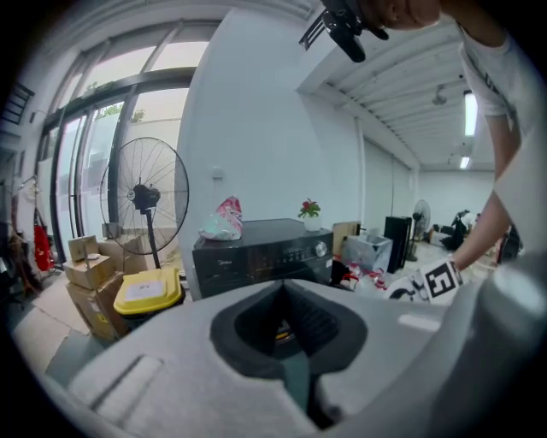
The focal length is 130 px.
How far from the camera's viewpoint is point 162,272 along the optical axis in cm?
62.6

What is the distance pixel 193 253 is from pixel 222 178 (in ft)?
2.68

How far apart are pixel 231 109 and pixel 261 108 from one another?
29.2cm

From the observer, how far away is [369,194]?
2044 mm

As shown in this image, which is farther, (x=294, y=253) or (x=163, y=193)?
(x=163, y=193)

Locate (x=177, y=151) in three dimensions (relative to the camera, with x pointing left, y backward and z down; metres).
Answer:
(0.814, -0.816, -0.536)

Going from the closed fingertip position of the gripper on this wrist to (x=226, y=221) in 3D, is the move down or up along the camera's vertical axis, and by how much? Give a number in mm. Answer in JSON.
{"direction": "up", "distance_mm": 38}

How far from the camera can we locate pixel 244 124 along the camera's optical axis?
100.2 centimetres

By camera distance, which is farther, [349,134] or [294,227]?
[349,134]

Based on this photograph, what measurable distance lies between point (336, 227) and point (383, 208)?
5.792ft

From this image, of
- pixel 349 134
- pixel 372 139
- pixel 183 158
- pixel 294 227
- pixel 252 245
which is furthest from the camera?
pixel 372 139

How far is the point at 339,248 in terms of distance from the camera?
5.399 ft

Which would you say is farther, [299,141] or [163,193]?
[299,141]

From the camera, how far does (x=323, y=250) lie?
1.705 feet

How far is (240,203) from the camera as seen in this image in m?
1.10

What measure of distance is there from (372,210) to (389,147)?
1696 mm

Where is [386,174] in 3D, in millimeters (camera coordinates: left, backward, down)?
(-2462, -2328, -979)

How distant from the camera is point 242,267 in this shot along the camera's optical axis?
1.368ft

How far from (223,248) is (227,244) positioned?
3.4 cm

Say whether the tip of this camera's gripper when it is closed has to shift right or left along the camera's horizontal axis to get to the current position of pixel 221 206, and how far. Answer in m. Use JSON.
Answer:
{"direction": "left", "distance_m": 0.238}

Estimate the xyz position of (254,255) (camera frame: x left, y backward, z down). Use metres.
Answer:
(0.082, -0.427, 0.128)

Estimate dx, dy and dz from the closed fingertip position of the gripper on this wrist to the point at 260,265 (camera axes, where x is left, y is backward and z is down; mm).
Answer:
(71, -328, 116)

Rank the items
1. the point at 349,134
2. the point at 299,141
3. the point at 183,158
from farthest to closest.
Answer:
the point at 349,134
the point at 299,141
the point at 183,158

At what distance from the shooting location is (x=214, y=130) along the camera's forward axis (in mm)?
921

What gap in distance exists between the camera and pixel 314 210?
1.929 ft

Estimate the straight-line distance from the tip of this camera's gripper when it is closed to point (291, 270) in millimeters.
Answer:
410

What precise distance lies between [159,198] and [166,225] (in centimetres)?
19.9
